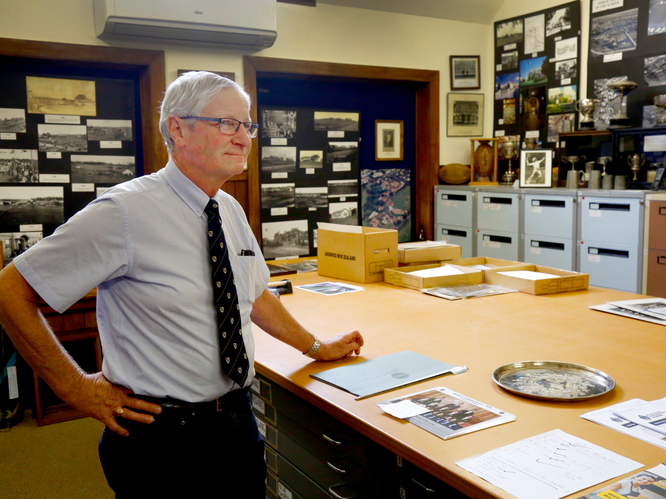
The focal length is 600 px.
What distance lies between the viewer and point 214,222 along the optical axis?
148cm

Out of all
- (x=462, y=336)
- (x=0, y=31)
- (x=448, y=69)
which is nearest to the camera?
(x=462, y=336)

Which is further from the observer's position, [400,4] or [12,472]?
[400,4]

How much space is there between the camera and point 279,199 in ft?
16.2

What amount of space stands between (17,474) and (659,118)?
4468mm

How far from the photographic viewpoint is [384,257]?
2963 mm

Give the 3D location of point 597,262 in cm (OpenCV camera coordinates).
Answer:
(186, 9, 419)

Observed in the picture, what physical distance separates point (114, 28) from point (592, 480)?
3.69 m

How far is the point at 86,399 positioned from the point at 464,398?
33.8 inches

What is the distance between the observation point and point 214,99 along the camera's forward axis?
144 cm

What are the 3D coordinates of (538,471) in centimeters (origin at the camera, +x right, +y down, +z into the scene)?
(37, 40, 108)

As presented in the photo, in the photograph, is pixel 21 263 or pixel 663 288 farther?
pixel 663 288

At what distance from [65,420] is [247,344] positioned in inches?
98.3

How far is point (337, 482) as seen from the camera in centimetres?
164

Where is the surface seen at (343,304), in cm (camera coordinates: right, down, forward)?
(4, 23, 247)

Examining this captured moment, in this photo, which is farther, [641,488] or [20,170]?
[20,170]

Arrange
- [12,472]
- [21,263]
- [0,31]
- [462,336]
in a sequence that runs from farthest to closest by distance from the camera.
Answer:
[0,31]
[12,472]
[462,336]
[21,263]

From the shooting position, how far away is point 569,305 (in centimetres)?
234

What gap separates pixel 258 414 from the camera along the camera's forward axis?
2.02 metres

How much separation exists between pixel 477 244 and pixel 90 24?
338 centimetres

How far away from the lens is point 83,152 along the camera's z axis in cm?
411

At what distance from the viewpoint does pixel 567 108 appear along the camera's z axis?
5008mm

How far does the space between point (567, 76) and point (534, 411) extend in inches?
171
